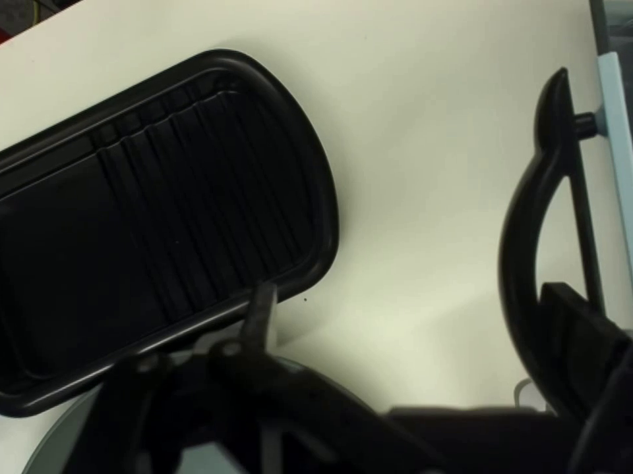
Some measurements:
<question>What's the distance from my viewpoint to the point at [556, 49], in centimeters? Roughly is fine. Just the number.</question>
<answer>30</answer>
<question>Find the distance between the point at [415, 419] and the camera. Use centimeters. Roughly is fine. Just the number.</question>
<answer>9</answer>
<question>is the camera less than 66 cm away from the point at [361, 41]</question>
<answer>yes</answer>
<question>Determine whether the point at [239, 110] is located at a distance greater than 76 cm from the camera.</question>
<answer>no</answer>
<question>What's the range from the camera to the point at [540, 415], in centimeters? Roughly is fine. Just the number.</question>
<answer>10</answer>
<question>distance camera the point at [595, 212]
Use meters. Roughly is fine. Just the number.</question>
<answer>0.29</answer>
